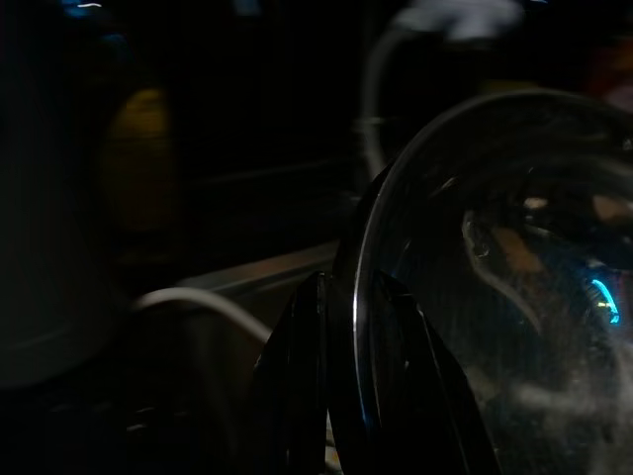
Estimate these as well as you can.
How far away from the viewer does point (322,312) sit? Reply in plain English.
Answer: Roughly 85 mm from the viewpoint.
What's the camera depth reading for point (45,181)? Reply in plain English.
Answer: Its depth is about 217 mm.
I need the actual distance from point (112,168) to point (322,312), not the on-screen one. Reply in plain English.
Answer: They're about 352 mm apart.
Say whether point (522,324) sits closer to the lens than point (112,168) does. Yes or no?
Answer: yes
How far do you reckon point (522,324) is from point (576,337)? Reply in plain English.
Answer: ~26 mm
